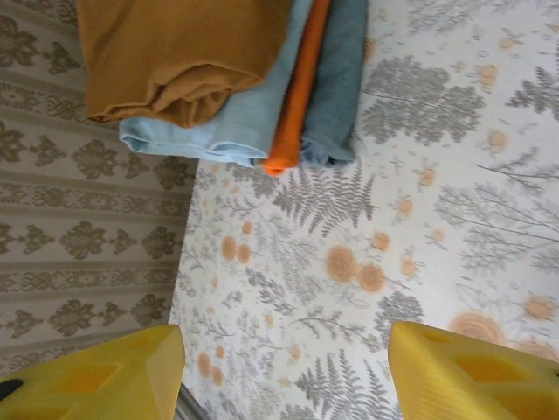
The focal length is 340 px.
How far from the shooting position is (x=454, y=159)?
30.1 cm

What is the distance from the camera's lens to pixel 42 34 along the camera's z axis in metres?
0.494

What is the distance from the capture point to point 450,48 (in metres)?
0.312

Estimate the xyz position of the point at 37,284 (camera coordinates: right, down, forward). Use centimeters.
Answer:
(-40.0, 12.2, 55.0)

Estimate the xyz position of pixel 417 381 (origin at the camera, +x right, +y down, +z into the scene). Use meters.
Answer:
(0.030, 0.038, 0.076)

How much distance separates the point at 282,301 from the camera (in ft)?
1.451

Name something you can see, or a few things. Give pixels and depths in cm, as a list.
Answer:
- thin orange cloth (297, 96): 34.8 cm
- light blue garment (244, 122): 31.3 cm
- trousers (175, 52): 31.0 cm

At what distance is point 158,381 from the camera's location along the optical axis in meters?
0.077

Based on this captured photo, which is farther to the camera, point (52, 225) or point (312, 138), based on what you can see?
point (52, 225)

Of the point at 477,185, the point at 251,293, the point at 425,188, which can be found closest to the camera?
the point at 477,185

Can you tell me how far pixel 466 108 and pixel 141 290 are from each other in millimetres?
630

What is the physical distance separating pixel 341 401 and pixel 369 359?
64mm

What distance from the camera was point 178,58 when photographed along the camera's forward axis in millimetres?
299

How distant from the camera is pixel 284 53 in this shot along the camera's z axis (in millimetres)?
322

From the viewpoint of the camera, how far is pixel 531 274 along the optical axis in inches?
10.01

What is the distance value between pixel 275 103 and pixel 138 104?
0.176 meters

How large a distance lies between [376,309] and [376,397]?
0.087m

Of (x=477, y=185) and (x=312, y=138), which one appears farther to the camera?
(x=312, y=138)
